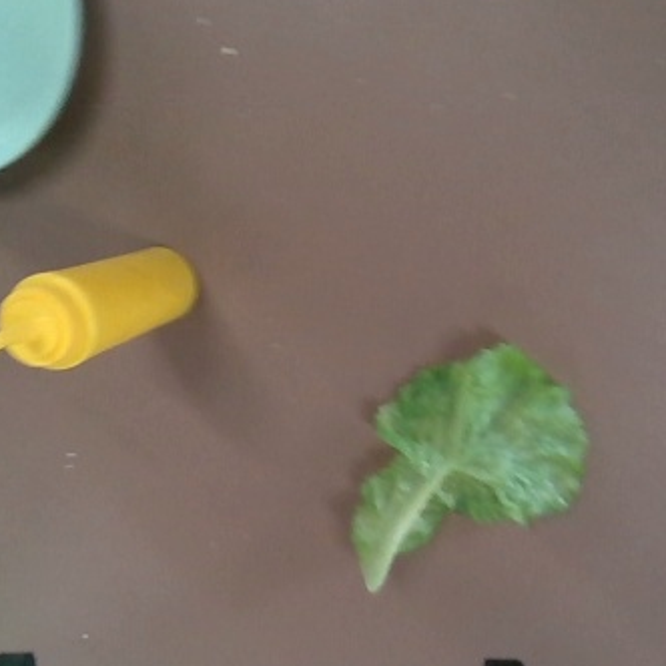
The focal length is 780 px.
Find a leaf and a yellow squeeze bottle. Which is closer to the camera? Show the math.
Leaf: pixel (484, 430), depth ≈ 45.6 cm
Yellow squeeze bottle: pixel (65, 315), depth ≈ 36.2 cm
Compare the depths: 36.2 < 45.6
Closer to the camera: yellow squeeze bottle
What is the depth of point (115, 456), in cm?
54.8
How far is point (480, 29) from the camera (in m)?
0.413
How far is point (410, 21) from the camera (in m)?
0.420
